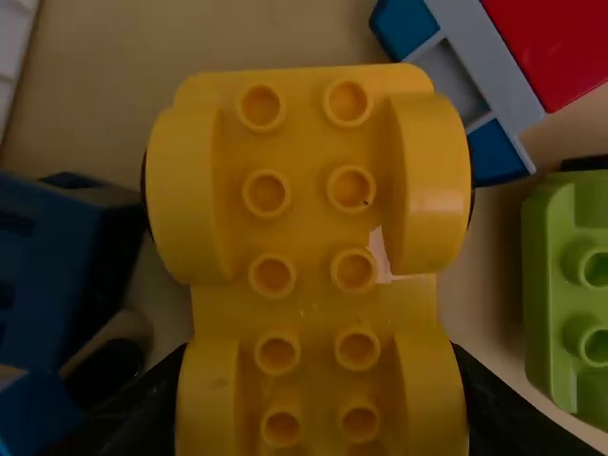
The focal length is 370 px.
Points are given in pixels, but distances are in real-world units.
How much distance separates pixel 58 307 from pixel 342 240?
5.0cm

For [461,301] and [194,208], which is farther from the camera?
[461,301]

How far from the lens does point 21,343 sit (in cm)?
6.1

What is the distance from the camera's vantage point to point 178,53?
89mm

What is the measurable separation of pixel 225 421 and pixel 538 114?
3.37 inches

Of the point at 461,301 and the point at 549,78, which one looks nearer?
the point at 549,78

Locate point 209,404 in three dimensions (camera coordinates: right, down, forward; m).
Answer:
(-0.019, 0.031, 0.067)

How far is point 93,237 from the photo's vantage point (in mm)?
61

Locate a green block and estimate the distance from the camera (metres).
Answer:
[570,295], 0.076 metres

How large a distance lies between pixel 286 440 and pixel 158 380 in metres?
0.028

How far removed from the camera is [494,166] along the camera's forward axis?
82 millimetres

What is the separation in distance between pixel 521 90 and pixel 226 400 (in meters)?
0.084

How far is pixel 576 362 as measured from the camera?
0.254ft

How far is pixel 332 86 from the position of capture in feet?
0.215

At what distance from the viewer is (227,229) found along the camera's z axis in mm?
68

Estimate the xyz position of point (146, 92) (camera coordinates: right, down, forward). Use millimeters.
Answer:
(-41, -34, 90)

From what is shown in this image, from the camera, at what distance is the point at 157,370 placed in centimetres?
7.6
